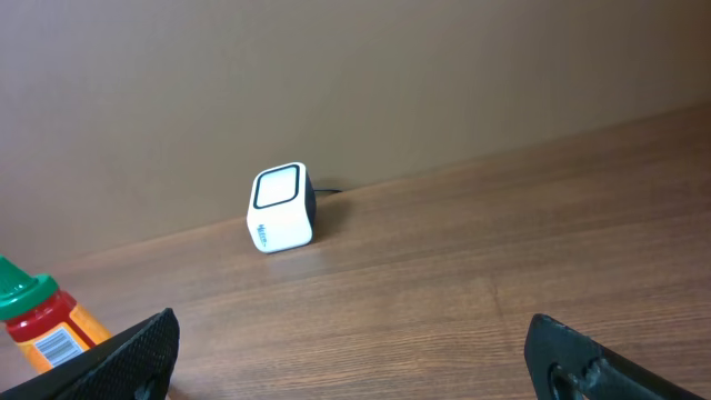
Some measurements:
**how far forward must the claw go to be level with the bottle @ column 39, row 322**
136 mm

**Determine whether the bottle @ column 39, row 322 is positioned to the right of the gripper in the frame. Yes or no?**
No

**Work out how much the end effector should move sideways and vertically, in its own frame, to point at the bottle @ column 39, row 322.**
Left 241 mm / down 129 mm

